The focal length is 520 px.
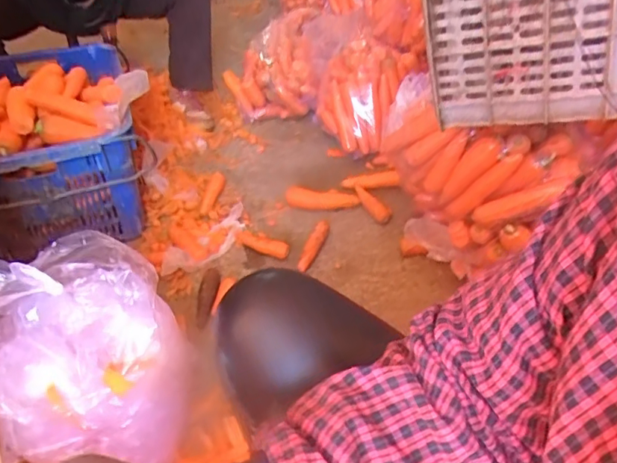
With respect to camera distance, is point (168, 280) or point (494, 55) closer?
point (494, 55)

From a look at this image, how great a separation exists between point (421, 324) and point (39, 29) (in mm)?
1748

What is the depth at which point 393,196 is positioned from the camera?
1.339m

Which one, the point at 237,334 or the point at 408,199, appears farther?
the point at 408,199

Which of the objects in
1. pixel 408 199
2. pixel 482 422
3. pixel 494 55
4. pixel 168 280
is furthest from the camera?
pixel 408 199

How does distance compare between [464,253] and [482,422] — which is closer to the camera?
[482,422]

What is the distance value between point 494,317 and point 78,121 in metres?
1.069

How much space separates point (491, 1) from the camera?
699 mm

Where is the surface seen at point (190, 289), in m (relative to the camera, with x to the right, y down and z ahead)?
(-0.253, 0.124, 1.126)

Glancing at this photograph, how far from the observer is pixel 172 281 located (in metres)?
1.127

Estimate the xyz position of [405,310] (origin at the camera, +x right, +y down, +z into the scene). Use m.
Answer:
(0.205, 0.166, 1.102)

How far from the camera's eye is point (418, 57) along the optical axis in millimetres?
1472

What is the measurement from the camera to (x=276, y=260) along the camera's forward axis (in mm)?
1203

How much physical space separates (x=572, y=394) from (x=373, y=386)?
0.130 meters

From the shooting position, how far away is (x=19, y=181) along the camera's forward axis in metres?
1.054

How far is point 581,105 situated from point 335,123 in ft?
3.288

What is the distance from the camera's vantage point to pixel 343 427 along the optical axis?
31.2 cm

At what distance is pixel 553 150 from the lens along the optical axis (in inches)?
33.86

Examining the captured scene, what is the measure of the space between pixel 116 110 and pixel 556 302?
1071mm

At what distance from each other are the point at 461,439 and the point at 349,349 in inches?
7.67

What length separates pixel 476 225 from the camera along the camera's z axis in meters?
0.964

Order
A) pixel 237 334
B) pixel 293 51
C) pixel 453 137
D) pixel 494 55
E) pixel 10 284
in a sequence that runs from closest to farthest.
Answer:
pixel 237 334 → pixel 10 284 → pixel 494 55 → pixel 453 137 → pixel 293 51

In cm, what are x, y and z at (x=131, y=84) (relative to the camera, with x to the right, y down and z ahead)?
(-42.8, -35.6, 126.3)
